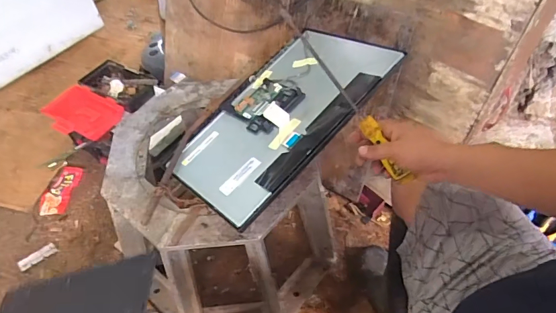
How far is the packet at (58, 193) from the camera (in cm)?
112.7
